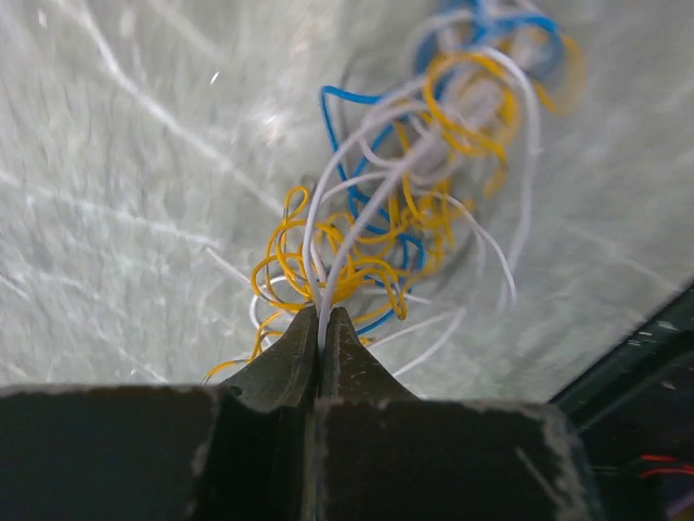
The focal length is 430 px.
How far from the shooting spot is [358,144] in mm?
144

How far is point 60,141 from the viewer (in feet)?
0.522

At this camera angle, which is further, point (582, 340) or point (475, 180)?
point (582, 340)

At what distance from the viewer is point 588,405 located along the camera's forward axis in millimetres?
197

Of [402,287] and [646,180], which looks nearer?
[646,180]

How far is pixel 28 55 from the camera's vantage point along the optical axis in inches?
5.62

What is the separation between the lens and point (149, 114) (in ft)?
0.487

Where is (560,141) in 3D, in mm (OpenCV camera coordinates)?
(69, -39, 136)

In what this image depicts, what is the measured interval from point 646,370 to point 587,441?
0.151 ft

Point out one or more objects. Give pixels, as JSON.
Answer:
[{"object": "white cable", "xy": [357, 230]}]

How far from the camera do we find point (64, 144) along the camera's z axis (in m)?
0.159

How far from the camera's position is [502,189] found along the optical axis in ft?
0.483

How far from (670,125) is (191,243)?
0.175 m

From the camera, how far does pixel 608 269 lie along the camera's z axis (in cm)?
15.9

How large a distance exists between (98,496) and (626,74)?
0.506 ft

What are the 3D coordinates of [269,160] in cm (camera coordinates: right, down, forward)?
(-2.7, -3.7, 15.2)

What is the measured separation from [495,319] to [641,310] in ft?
0.184

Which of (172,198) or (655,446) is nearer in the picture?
(172,198)
